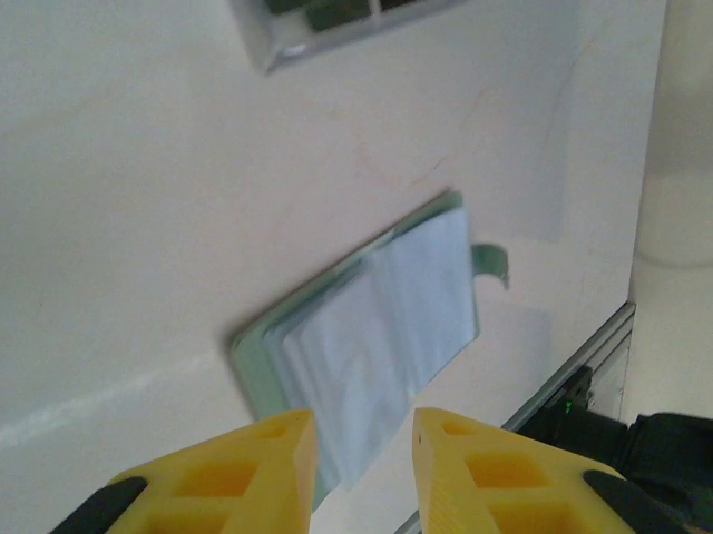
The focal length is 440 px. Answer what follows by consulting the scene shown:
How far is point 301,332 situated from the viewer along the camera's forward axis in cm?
18.5

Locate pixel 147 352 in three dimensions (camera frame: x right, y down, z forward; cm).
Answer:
(-7.0, 2.9, 14.6)

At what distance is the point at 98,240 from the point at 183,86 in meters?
0.055

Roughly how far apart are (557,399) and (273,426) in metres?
0.445

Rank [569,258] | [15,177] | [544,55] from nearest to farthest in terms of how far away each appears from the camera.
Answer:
1. [15,177]
2. [544,55]
3. [569,258]

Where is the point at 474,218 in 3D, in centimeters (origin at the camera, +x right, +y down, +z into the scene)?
(7.4, -3.0, 27.9)

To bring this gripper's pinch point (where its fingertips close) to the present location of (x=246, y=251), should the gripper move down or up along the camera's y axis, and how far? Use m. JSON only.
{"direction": "up", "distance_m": 0.040}

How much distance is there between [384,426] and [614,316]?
48.3cm

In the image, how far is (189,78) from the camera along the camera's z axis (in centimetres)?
14.1

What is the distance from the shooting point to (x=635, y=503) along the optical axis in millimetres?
55

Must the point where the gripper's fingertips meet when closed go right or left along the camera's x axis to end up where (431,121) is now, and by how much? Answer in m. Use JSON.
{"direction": "right", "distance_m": 0.038}

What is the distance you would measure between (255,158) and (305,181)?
0.99 inches

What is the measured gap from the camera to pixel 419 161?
23.1 centimetres

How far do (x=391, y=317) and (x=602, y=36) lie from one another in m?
0.341

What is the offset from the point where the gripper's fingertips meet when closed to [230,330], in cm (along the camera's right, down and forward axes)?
(-5.0, -1.0, 7.4)

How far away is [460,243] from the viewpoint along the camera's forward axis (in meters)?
0.265

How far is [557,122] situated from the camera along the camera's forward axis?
0.344 metres

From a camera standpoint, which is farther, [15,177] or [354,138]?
[354,138]

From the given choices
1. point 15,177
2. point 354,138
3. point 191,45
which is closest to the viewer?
point 15,177

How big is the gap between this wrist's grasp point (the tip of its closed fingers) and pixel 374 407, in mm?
138

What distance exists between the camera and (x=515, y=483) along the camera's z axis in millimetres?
70

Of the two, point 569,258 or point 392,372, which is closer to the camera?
point 392,372

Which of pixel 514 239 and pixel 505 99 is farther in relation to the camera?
pixel 514 239

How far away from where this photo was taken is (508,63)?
27.8 cm

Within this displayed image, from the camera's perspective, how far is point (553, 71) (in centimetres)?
32.4

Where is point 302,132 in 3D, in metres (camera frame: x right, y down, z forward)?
(-0.022, -0.053, 0.175)

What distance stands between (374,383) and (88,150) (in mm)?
160
